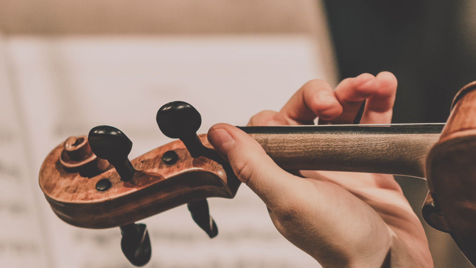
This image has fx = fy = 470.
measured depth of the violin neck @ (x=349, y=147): 261 millimetres
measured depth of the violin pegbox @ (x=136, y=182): 268 millimetres
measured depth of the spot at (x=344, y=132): 262 millimetres
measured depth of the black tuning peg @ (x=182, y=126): 235 millimetres
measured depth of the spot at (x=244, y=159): 242 millimetres
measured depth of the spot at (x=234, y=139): 250 millimetres
